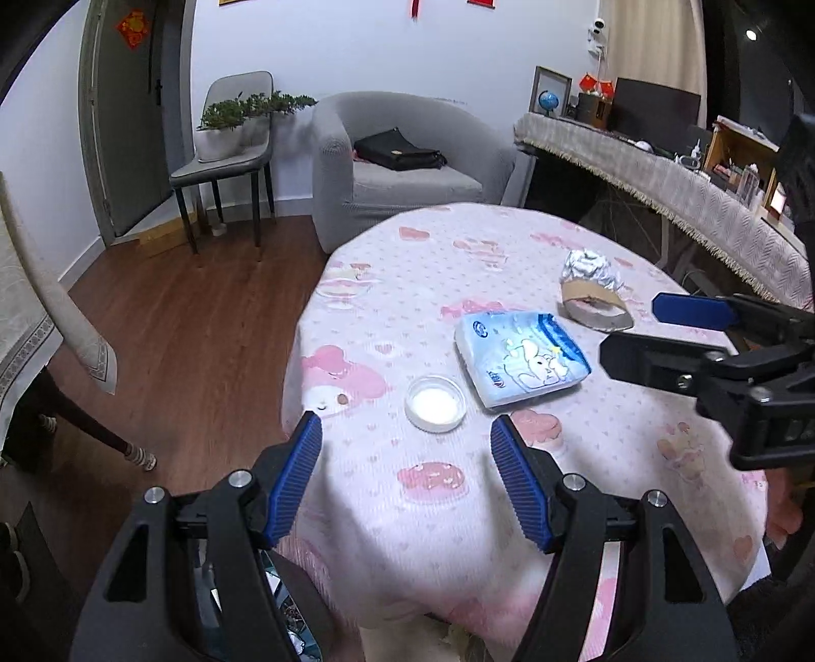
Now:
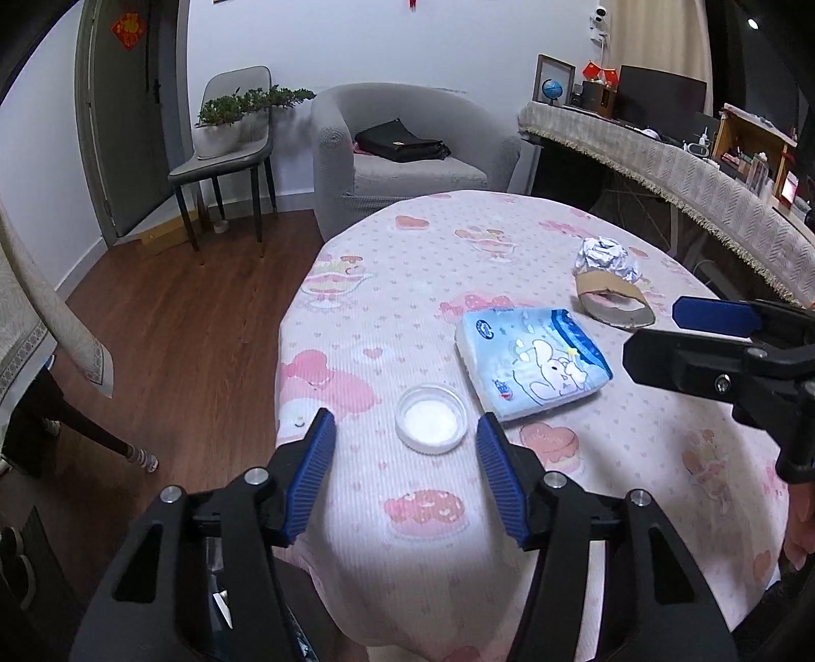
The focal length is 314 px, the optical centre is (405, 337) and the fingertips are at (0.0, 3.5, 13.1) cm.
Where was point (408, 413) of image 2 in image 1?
[415, 398]
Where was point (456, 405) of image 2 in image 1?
[456, 392]
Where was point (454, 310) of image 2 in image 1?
[453, 313]
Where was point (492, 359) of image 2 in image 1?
[486, 355]
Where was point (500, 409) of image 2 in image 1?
[493, 395]
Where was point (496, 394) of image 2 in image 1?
[490, 383]
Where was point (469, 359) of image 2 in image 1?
[467, 355]
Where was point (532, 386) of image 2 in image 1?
[520, 377]
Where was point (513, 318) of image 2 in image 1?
[504, 320]
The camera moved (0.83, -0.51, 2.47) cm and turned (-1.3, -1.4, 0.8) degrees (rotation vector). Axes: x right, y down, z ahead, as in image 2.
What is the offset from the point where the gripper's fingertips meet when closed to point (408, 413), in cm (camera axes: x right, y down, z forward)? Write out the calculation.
Same point in image 1: (415, 398)
Lens distortion: small
Corrected for the turn = (415, 398) rotated by (1.3, 1.4, -0.8) degrees = (423, 391)
Parallax in y = 391 - 413 = -22 px
Pixels from centre = 391 - 337 = 54 px
Depth = (focal length * move down - pixels from centre * move ahead) / parallax = (314 * (-0.51) - 54 * 2.47) / (-22) = (-160.14 - 133.38) / (-22) = -293.52 / (-22) = 13.3 cm
Right of the camera = (x - centre x) * depth / focal length = (408 - 405) * 13.3 / 314 = 0.1 cm
Down from the camera = (y - centre y) * depth / focal length = (413 - 337) * 13.3 / 314 = 3.2 cm
From the fingertips = (right, down, depth) - fingertips = (0.1, 3.2, 13.3) - (0.0, 3.5, 13.1) = (0.1, -0.3, 0.2) cm
Between the fingers? yes
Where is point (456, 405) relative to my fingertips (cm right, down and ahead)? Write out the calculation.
Same point in image 1: (456, 392)
Lens distortion: small
Corrected for the turn = (456, 392) rotated by (1.3, 1.4, -0.8) degrees = (464, 384)
Parallax in y = 384 - 405 = -21 px
Pixels from centre = 384 - 337 = 47 px
Depth = (focal length * move down - pixels from centre * move ahead) / parallax = (314 * (-0.51) - 47 * 2.47) / (-21) = (-160.14 - 116.09) / (-21) = -276.23 / (-21) = 13.2 cm
Right of the camera = (x - centre x) * depth / focal length = (456 - 405) * 13.2 / 314 = 2.1 cm
Down from the camera = (y - centre y) * depth / focal length = (405 - 337) * 13.2 / 314 = 2.9 cm
From the fingertips = (right, down, depth) - fingertips = (2.1, 2.9, 13.2) - (0.0, 3.5, 13.1) = (2.1, -0.6, 0.1) cm
Between the fingers? maybe
